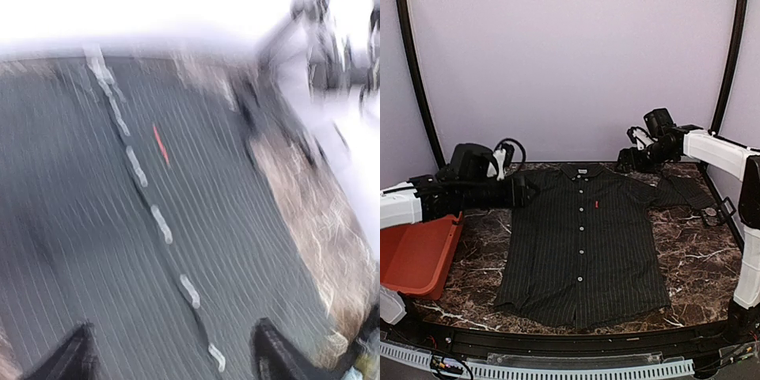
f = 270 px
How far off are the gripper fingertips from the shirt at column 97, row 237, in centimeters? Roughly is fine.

22

